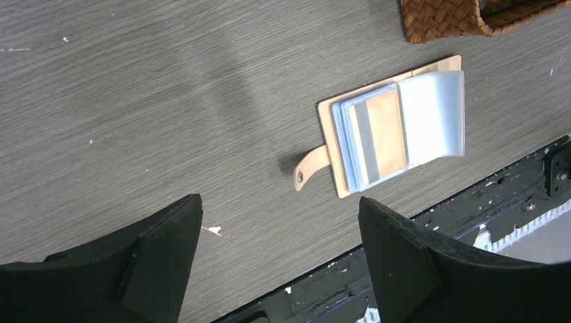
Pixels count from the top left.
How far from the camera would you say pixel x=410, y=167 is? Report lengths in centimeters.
32.6 centimeters.

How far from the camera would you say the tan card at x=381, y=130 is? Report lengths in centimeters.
29.4 centimeters.

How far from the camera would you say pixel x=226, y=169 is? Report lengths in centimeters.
27.0 centimeters.

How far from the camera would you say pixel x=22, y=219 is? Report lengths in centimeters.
23.2 centimeters.

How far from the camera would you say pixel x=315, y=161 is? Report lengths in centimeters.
29.1 centimeters.

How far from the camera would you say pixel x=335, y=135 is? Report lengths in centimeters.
28.8 centimeters.

